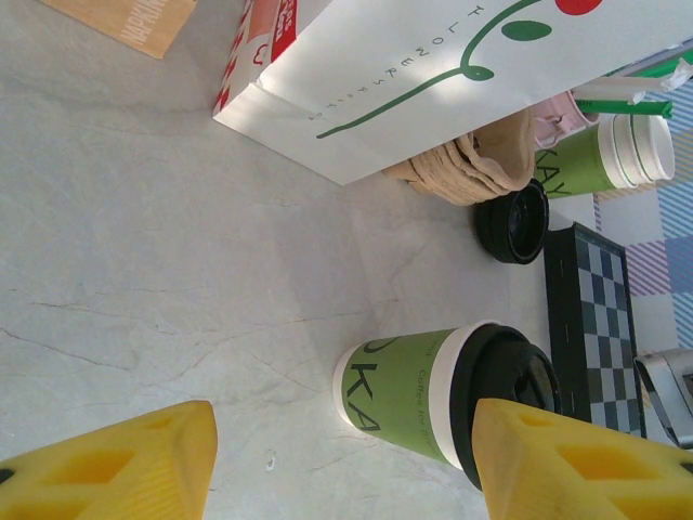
<question>Under 44 cm from the camera, the takeout coffee at x=417, y=401?</question>
<answer>Yes</answer>
<question>Estimate the camera's range to the point at x=439, y=399. (in cm)</question>
<answer>21.9</answer>
<question>Tell me the distance from the viewpoint to the point at x=526, y=257. (in cm)</question>
<answer>44.8</answer>
<question>which one closer to camera, the point at x=439, y=38 or the point at x=43, y=464?</question>
<answer>point at x=43, y=464</answer>
<question>What's the range from the camera to the point at x=535, y=247, in cm?</question>
<answer>45.9</answer>
<question>From where the camera is, is the point at x=466, y=412 the more distant one compared to the point at x=242, y=135?</question>
<answer>No</answer>
